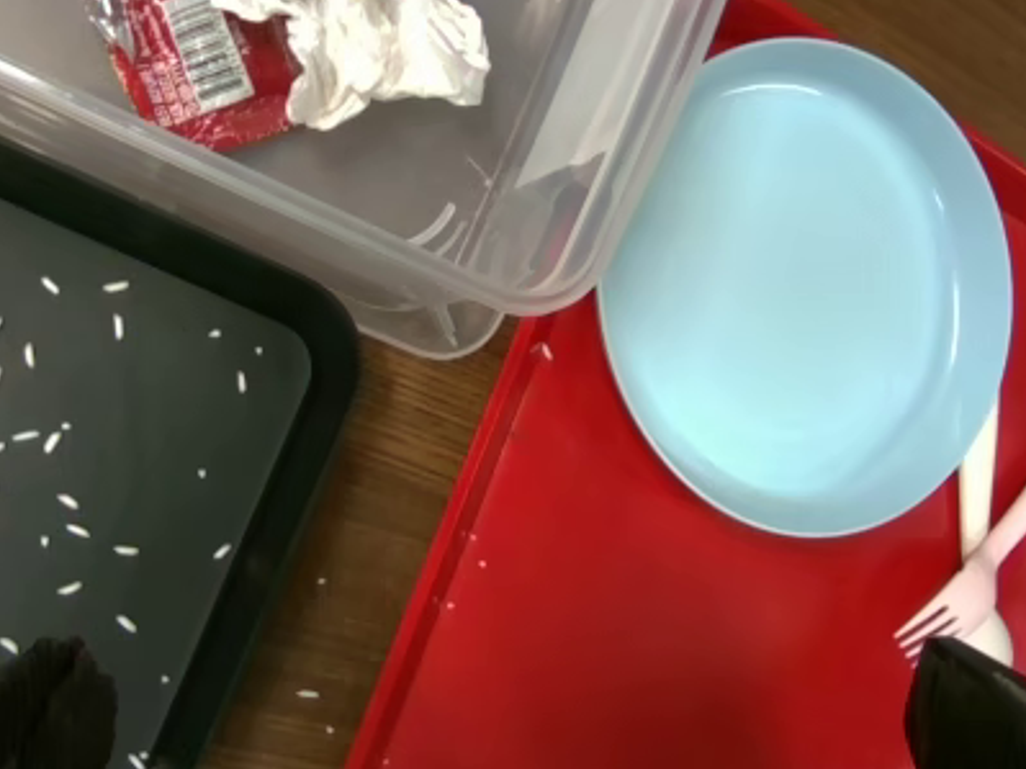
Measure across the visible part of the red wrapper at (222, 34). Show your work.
Actual size ~ 4.3 cm
Edge pixels: (129, 34), (284, 34)
Size in the image = 284 - 129 = 155 px
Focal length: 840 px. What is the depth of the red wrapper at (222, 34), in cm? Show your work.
Depth = focal length * actual size / size in the image = 840 * 4.3 / 155 = 23.3 cm
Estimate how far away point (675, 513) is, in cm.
31.0
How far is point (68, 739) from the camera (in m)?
0.09
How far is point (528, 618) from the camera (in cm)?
29.1
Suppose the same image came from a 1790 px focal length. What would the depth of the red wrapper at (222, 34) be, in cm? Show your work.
Depth = focal length * actual size / size in the image = 1790 * 4.3 / 155 = 49.7 cm
